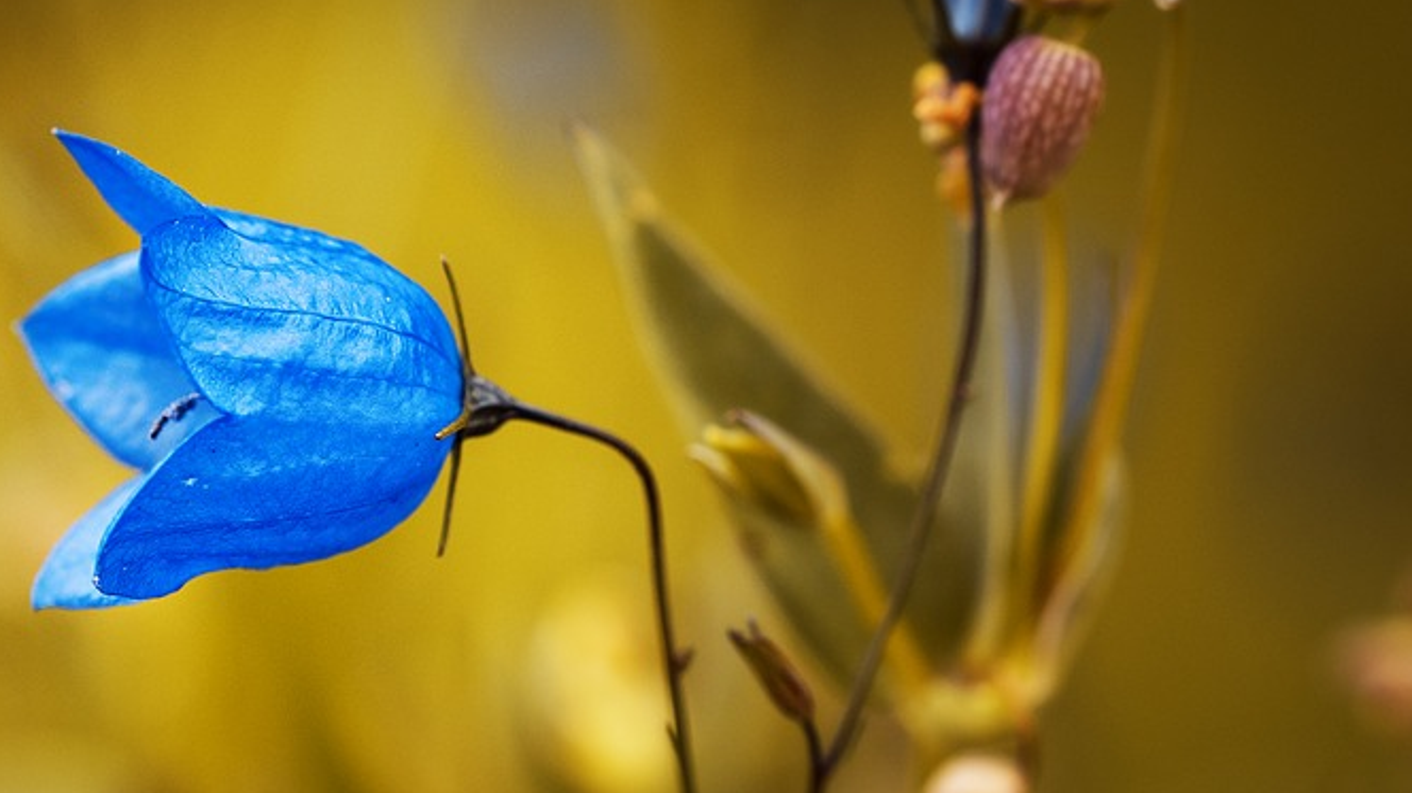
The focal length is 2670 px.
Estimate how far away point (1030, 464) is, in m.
0.137
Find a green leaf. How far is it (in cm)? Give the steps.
Pixel: (787, 396)
Edge pixels: (575, 137), (940, 655)
Span in the image = √((940 - 575)² + (655 - 137)²) = 634 px
True span ≈ 3.3 cm
Depth = focal length × true span / span in the image = 2670 × 3.3 / 634 = 13.9 cm
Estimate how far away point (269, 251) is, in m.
0.120
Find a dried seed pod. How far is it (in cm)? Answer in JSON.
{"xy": [1036, 115], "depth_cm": 12.0}
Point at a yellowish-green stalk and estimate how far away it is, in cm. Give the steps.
Pixel: (1132, 296)
Edge pixels: (1055, 577), (1183, 7)
Span in the image = √((1183 - 1055)² + (577 - 7)²) = 584 px
True span ≈ 2.9 cm
Depth = focal length × true span / span in the image = 2670 × 2.9 / 584 = 13.3 cm
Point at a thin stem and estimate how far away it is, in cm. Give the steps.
Pixel: (932, 468)
Edge pixels: (830, 768), (977, 117)
Span in the image = √((977 - 830)² + (768 - 117)²) = 667 px
True span ≈ 3.1 cm
Depth = focal length × true span / span in the image = 2670 × 3.1 / 667 = 12.4 cm
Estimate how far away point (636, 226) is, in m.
0.135
